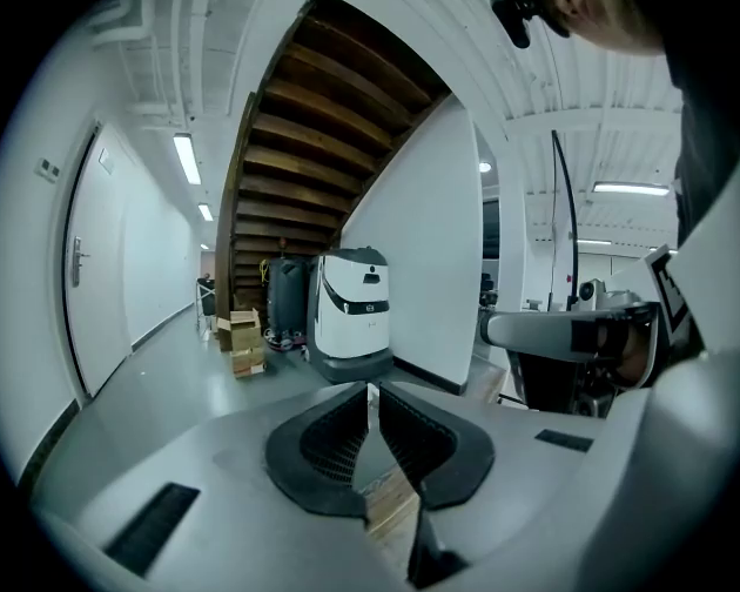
Operator: what is distance of the surface at (377, 317) to the camera
Roughly is fine. Use a full sentence.
Robot: The estimated depth of the surface at (377, 317) from the camera is 1.4m.
Operator: which one is more distant the surface at (498, 379) or the surface at (294, 290)
Use a full sentence.
Robot: Depth comparison of the surface at (498, 379) and the surface at (294, 290): the farther is the surface at (294, 290).
Operator: Depth to the surface at (473, 396), please. Roughly is fine. Use a full sentence.
Robot: The range from the camera to the surface at (473, 396) is 1.1m.
Operator: The surface at (369, 439) is how far from the camera? Roughly is fine. Use a full sentence.
Robot: Looking through the camera, the surface at (369, 439) is about 0.8m away.
Operator: Looking at this photo, what's the depth of the surface at (491, 387)? Roughly is fine. Use a full sentence.
Robot: From the lens, the surface at (491, 387) is about 1.2m away.
